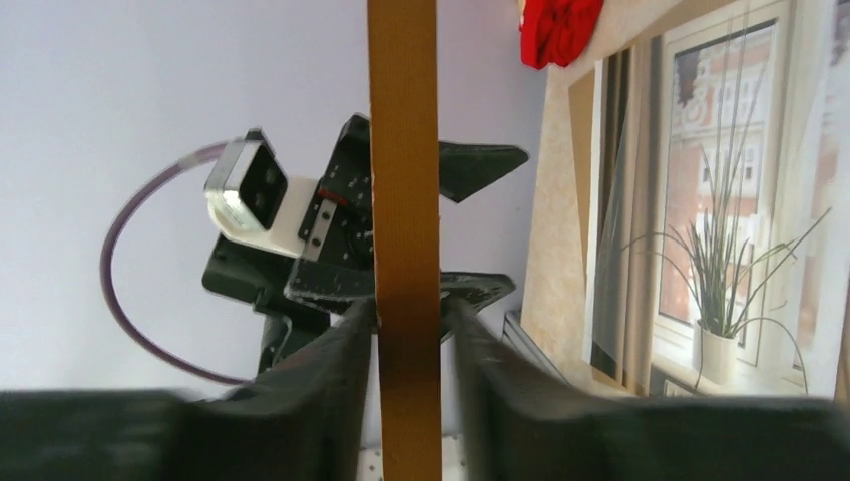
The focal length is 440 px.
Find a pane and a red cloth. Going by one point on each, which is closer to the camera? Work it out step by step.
Pane: at (710, 90), depth ≈ 38.5 cm
Red cloth: at (558, 20), depth ≈ 54.9 cm
Depths: 38.5 < 54.9
Answer: pane
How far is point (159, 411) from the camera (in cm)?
3.2
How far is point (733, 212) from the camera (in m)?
0.371
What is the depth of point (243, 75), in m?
0.624
